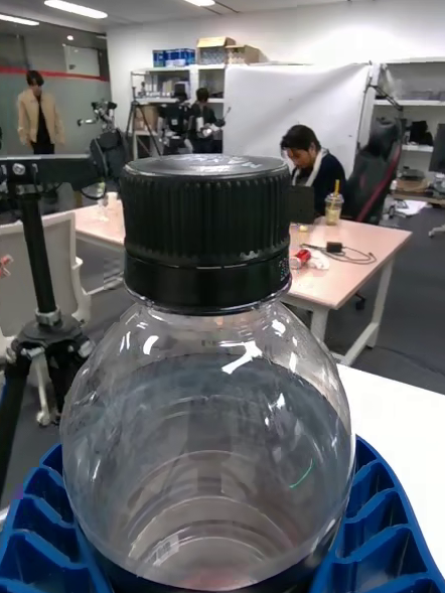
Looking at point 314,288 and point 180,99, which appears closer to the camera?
point 314,288

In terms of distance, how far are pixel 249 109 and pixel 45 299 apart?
5931 millimetres

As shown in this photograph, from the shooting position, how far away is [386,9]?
532.2 centimetres

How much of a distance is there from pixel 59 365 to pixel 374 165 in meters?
2.576

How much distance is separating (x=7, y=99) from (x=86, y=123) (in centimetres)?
126.0

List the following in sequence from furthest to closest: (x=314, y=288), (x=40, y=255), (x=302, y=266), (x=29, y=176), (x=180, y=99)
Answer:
(x=180, y=99), (x=302, y=266), (x=314, y=288), (x=40, y=255), (x=29, y=176)

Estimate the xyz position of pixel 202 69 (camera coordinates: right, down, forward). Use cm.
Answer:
(-33.5, -386.1, 663.1)

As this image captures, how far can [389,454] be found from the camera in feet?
2.117

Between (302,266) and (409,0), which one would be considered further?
(409,0)

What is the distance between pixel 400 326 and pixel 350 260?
1.221 metres

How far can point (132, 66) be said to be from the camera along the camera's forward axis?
730.5 cm

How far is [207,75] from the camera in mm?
6618

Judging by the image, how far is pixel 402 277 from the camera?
342.4cm

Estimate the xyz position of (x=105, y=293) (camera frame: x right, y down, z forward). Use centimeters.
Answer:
(-88.6, -2.4, 296.1)

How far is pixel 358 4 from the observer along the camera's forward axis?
17.831ft

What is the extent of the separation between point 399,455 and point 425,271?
128.62 inches

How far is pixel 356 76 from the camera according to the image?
4.989 metres

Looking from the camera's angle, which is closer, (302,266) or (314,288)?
(314,288)

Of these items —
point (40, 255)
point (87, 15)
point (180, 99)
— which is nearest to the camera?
point (40, 255)

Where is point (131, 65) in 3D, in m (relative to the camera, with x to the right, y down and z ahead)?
(-1.717, -4.347, 7.297)

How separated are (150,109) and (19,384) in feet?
23.979

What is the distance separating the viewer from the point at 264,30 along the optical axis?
6123 millimetres

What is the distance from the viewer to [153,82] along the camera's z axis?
6935mm
